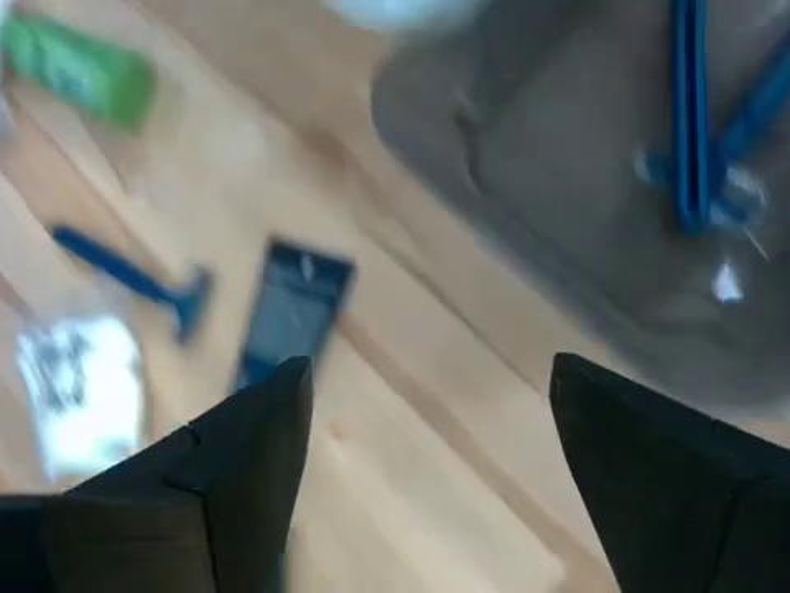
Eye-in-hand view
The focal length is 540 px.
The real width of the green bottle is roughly 3.4 centimetres.
